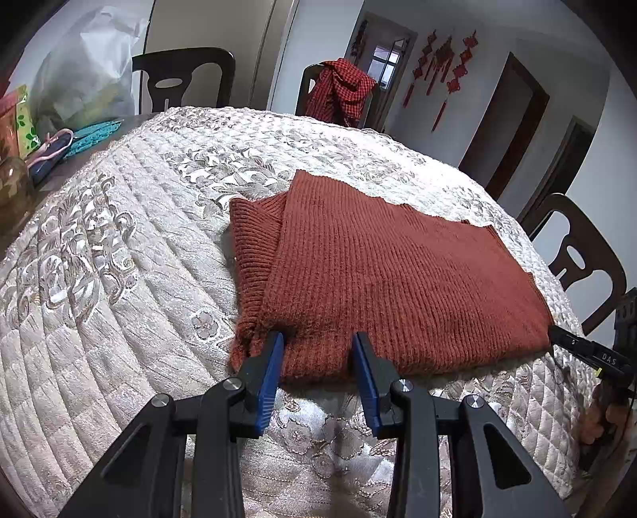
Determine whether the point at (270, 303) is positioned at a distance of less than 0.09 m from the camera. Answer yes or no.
no
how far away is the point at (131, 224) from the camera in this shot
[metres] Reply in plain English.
Relative to the camera, the point at (131, 224) sits at a depth of 0.161 m.
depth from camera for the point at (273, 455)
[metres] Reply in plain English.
The depth of the point at (273, 455) is 0.092 m.
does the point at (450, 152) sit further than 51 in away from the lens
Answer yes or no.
yes
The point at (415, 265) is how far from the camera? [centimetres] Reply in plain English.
Measured from the camera, the point at (415, 265) is 17.7 cm away.
